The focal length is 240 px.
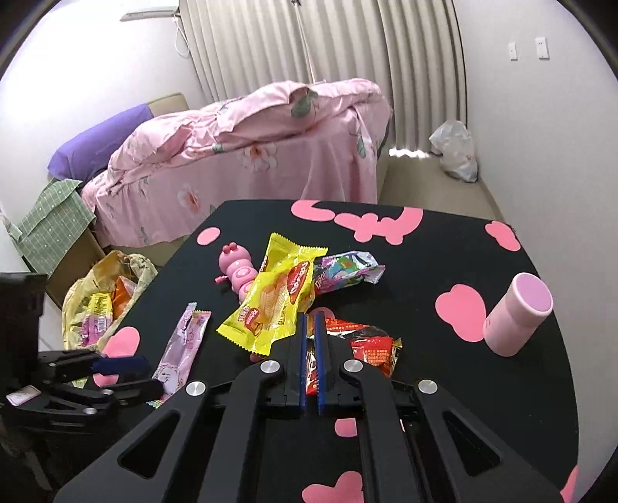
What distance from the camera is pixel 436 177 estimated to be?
59.00 inches

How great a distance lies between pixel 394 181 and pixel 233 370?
5.329 feet

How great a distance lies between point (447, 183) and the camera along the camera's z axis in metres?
1.416

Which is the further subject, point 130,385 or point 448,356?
point 448,356

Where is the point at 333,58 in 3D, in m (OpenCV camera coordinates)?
(0.216, -1.803, 1.566)

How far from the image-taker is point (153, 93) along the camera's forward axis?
1.601 meters

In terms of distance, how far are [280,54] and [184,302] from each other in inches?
97.61

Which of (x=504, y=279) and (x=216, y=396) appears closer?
(x=216, y=396)

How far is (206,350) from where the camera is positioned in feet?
0.669

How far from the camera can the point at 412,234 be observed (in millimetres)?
310

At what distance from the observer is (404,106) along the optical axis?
1670mm

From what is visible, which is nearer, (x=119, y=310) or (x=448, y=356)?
(x=448, y=356)

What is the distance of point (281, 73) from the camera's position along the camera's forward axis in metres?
1.814

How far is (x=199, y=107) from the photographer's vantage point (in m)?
2.191

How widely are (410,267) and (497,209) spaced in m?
1.282

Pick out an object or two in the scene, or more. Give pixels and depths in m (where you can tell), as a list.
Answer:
- black table (444,248): 0.283 m
- yellow snack wrapper (278,298): 0.199 m
- red snack wrapper (373,348): 0.165 m
- pink cylindrical cup (518,313)
- pink bed (251,155): 0.517 m
- crumpled multicolour wrapper (348,271): 0.236 m

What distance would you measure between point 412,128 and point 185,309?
2248mm

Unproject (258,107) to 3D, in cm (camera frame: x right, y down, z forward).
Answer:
(-11.0, -32.9, 43.4)
